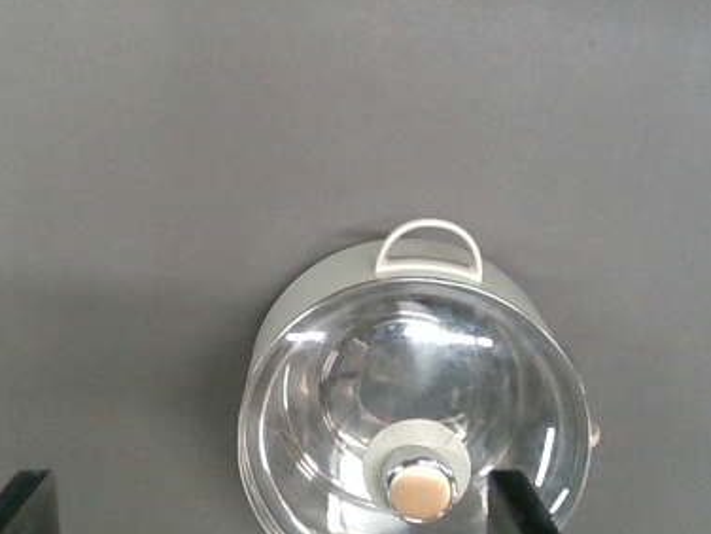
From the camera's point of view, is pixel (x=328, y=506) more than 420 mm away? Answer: yes
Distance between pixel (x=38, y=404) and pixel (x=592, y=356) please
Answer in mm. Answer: 483
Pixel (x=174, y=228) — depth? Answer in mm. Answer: 601
